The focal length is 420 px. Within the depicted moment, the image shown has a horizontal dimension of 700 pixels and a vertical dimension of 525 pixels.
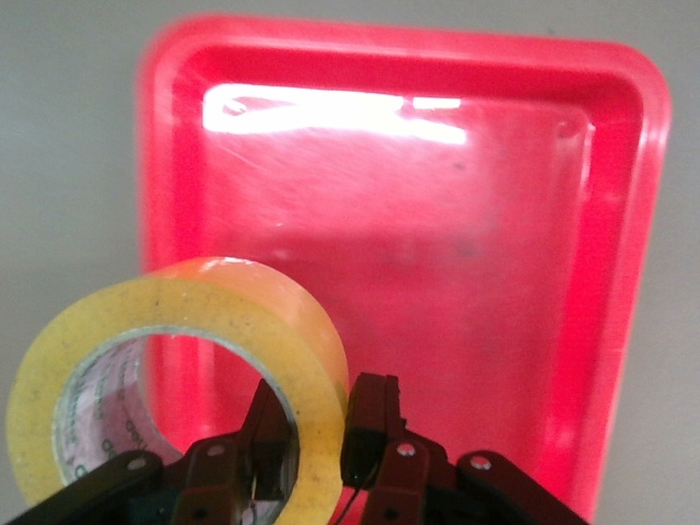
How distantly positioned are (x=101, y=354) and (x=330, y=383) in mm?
69

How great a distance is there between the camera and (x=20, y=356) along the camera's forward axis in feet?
0.847

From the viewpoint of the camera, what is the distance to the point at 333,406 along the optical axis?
0.399 ft

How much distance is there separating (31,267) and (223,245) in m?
0.117

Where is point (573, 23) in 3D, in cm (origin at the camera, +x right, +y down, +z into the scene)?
(11.9, -12.9, 22.5)

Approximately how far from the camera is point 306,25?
20.2cm

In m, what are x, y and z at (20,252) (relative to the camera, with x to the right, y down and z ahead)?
(-0.195, -0.007, 0.246)

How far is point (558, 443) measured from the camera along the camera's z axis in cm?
25.7

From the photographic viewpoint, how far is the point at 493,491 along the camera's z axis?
90 millimetres

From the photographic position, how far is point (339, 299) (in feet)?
0.821

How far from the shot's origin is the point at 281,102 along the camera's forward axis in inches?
9.05

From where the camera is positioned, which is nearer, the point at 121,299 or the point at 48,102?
the point at 121,299

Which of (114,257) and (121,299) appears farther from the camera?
(114,257)

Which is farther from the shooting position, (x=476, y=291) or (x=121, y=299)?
(x=476, y=291)

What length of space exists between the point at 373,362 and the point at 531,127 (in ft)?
0.533

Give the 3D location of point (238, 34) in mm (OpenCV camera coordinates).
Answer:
(-55, -111, 203)

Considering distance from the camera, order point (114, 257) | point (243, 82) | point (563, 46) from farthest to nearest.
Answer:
point (114, 257) → point (243, 82) → point (563, 46)

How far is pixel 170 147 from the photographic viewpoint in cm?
21.6

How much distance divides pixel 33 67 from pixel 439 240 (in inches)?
9.53

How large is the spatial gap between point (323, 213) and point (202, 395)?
13.4 centimetres

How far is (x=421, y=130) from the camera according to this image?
0.233 metres

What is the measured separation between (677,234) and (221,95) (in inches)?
10.74

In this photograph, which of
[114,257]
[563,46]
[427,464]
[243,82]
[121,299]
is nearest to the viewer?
[427,464]
